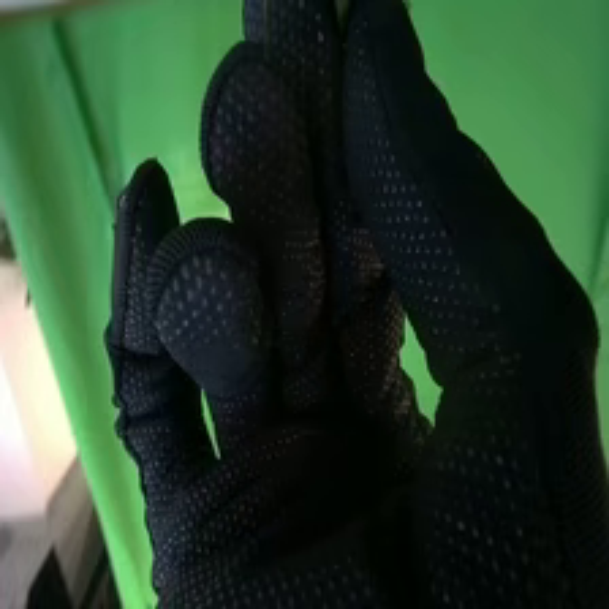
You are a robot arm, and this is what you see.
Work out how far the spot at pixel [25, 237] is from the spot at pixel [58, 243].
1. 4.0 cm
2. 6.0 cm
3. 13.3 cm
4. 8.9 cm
2. 6.0 cm

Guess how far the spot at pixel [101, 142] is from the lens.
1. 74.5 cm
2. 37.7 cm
1. 74.5 cm

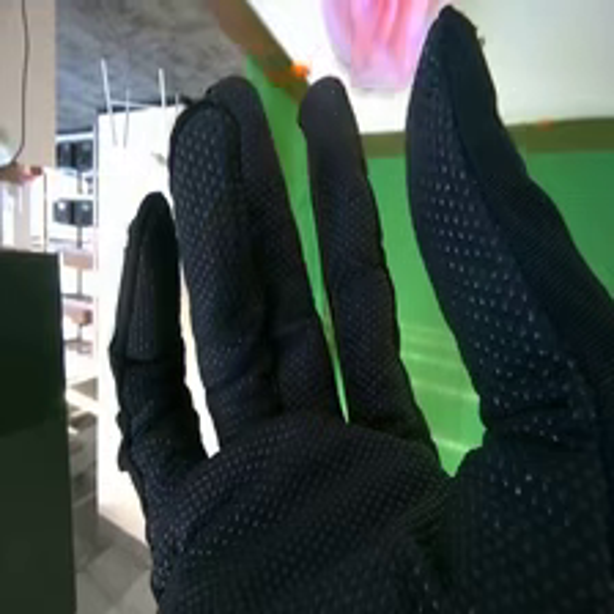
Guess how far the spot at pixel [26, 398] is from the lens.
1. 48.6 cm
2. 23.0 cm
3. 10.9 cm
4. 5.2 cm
1. 48.6 cm

